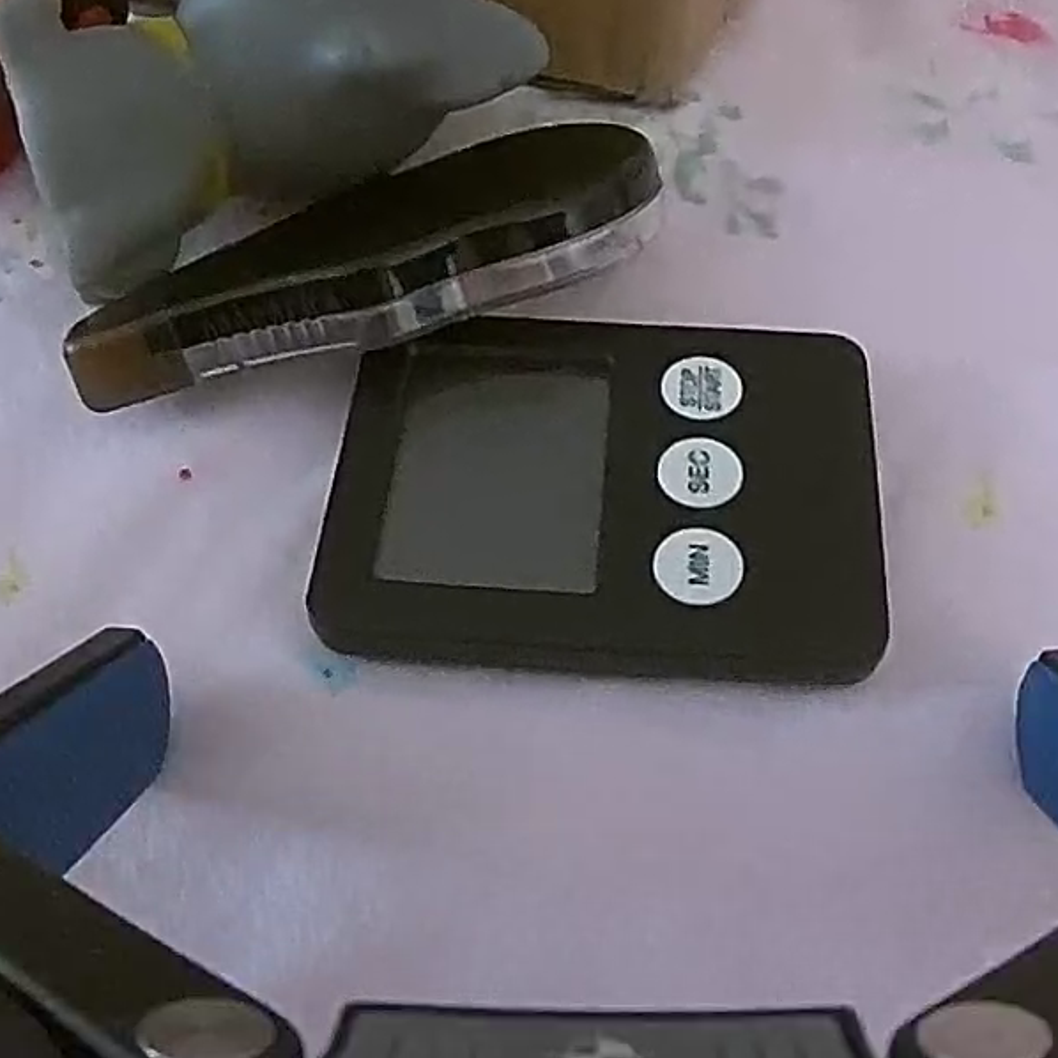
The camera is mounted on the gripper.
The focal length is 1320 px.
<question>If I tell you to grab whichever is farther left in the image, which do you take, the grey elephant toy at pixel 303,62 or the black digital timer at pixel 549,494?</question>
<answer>the grey elephant toy</answer>
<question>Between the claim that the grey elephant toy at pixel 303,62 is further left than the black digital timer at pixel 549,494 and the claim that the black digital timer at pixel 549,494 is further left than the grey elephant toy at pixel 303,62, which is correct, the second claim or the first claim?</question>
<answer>the first claim</answer>
